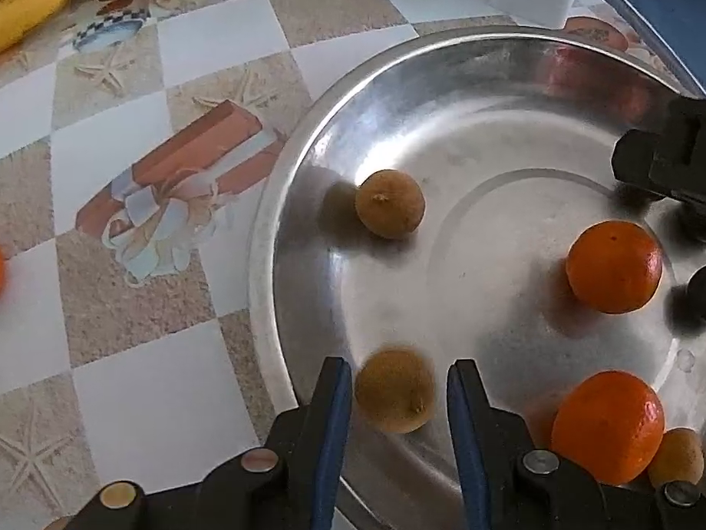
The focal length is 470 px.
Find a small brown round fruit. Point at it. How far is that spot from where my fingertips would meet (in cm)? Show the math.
Where the fingertips would meet: pixel (392, 370), depth ≈ 13.1 cm
Small brown round fruit: pixel (387, 197), depth ≈ 16.7 cm
Forward = object depth - fingertip depth = 16.7 - 13.1 = 3.6 cm
Right of the fingertips ≈ -0.2 cm
Down from the fingertips ≈ -5.3 cm
Total distance = sqrt(forward^2 + right^2 + down^2) = sqrt(3.6^2 + (-0.2)^2 + (-5.3)^2) = 6.4 cm
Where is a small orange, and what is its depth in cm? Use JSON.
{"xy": [608, 425], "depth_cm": 12.6}
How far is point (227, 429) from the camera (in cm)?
14.9
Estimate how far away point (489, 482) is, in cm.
7.3
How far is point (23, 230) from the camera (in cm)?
17.1
